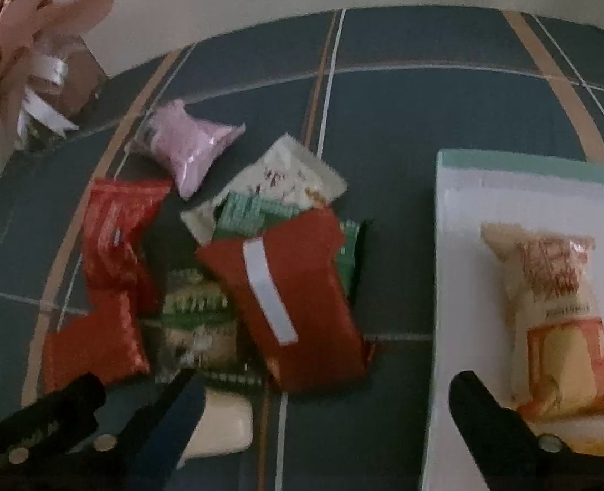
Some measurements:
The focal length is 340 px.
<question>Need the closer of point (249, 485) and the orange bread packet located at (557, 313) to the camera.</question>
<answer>the orange bread packet located at (557, 313)</answer>
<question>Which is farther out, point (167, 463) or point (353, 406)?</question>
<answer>point (353, 406)</answer>
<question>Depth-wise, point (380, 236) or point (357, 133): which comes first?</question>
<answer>point (380, 236)</answer>
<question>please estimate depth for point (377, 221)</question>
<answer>19 cm</answer>
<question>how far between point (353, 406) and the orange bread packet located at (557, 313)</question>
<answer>10 cm</answer>
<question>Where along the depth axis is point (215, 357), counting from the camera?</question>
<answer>16 cm</answer>
